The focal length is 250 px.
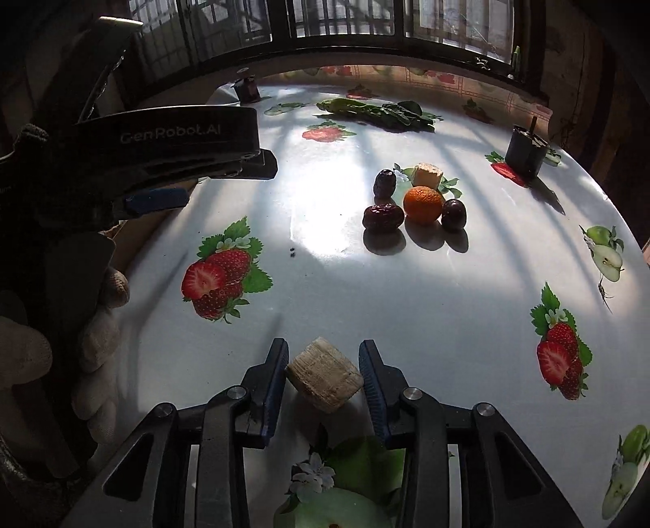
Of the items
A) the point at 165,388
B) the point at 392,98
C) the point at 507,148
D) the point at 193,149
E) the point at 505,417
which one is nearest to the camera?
the point at 193,149

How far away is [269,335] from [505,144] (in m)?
0.471

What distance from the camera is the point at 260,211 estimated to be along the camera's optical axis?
0.211 meters

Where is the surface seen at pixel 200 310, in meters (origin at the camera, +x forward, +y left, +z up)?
(0.158, 0.084, -0.021)

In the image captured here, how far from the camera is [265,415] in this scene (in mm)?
71

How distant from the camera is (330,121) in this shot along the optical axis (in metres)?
0.340

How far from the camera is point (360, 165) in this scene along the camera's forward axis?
0.245m

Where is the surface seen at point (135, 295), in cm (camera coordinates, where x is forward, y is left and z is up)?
(17.0, 15.9, -1.3)

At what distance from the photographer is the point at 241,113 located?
71 millimetres

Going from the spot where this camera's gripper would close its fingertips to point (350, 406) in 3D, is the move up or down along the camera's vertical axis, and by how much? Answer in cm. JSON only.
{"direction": "down", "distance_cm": 2.9}

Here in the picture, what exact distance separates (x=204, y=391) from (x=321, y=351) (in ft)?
0.256

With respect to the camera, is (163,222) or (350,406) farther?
(163,222)

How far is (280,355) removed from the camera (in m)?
0.105

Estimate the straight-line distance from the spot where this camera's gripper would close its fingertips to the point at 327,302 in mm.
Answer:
34

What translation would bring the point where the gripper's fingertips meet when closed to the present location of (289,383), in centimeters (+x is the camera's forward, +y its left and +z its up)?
(-0.3, 1.8, -1.9)

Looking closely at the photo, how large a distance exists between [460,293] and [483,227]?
82 mm

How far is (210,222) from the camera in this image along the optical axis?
21.0cm

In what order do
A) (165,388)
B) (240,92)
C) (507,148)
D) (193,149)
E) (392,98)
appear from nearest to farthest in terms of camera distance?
(193,149)
(165,388)
(507,148)
(392,98)
(240,92)

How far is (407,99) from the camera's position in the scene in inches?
16.40

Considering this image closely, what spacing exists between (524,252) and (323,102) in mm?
375

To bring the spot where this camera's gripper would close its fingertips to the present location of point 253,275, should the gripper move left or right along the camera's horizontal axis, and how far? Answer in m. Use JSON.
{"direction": "left", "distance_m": 0.049}

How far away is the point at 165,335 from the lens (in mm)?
148

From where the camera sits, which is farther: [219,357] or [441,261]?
[441,261]

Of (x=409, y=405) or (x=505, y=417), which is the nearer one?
(x=409, y=405)

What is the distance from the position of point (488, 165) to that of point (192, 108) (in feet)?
1.110

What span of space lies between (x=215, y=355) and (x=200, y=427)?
78 millimetres

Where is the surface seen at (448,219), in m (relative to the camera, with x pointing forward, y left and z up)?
(0.173, -0.099, 0.048)
